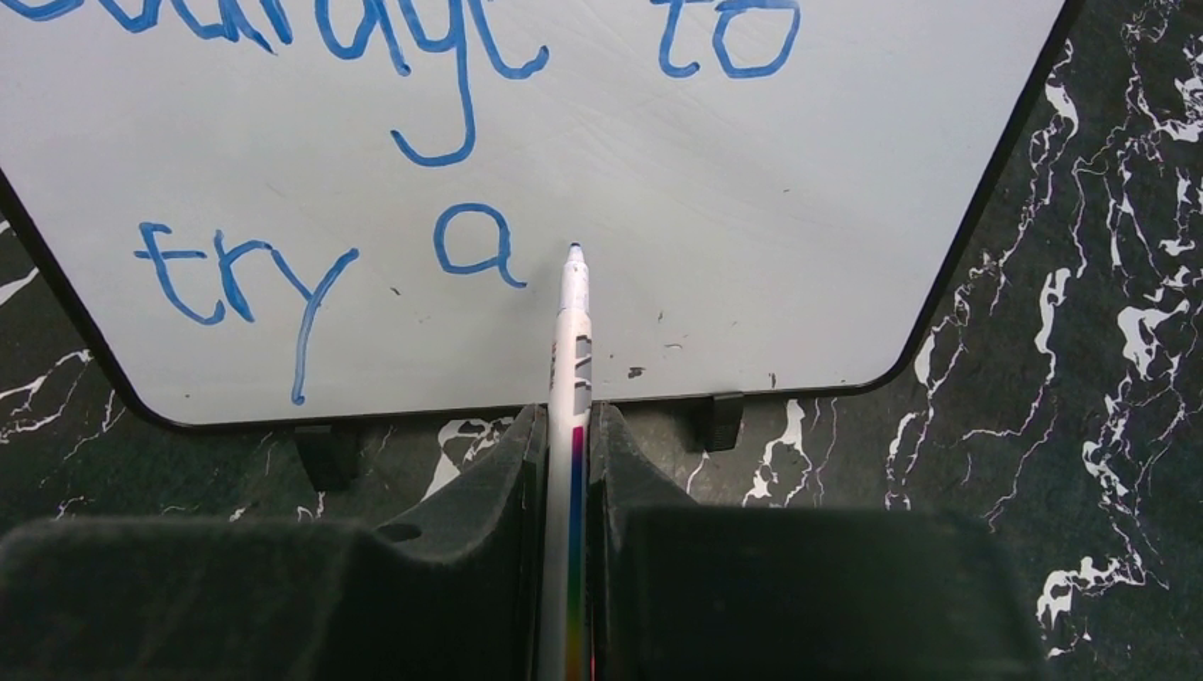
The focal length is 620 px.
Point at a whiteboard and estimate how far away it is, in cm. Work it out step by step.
Location: (315, 173)
Edges: (16, 212), (965, 212)
Apparent size = 965 − 16 = 949 px
Physical size ≈ 28.9 cm
Depth = focal length × physical size / apparent size = 620 × 28.9 / 949 = 18.9 cm
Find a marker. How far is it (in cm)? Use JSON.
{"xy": [562, 606], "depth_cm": 10.7}
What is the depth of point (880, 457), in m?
0.289
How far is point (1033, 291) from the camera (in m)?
0.322
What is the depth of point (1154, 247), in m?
0.340
